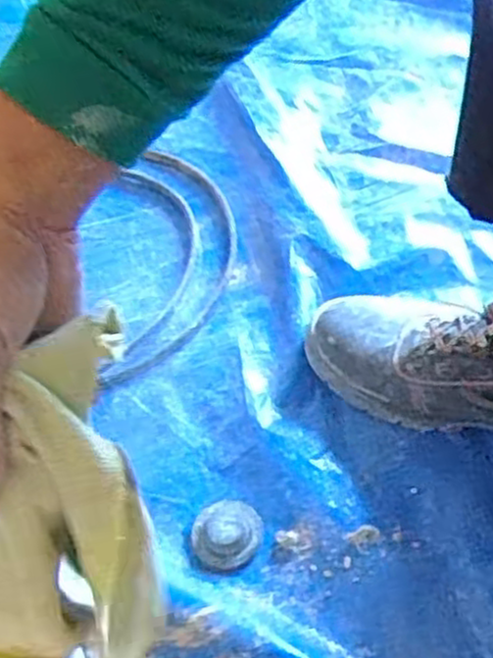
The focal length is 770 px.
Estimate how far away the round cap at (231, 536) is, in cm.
58.5
